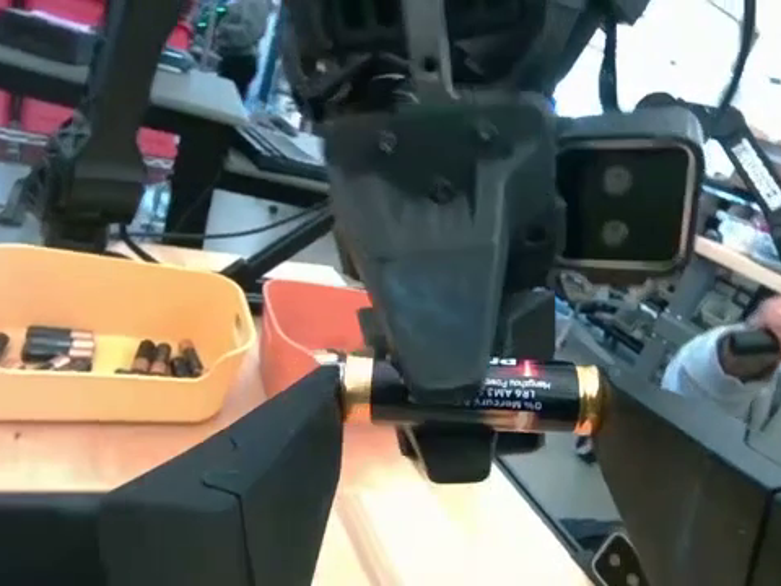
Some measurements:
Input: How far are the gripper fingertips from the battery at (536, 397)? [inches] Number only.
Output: 0.7
